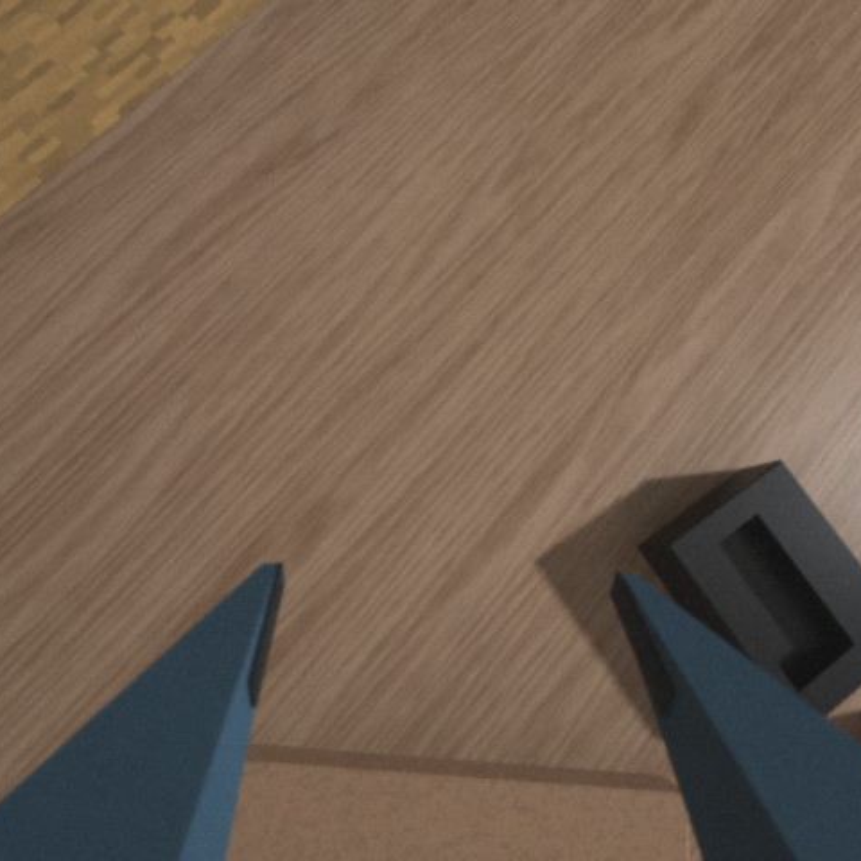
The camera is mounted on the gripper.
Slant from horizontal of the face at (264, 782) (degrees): 0°
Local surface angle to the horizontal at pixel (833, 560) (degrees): 0°
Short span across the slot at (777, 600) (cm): 2.2 cm
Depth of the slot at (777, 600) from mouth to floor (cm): 0.7 cm
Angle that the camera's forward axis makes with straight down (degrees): 14°
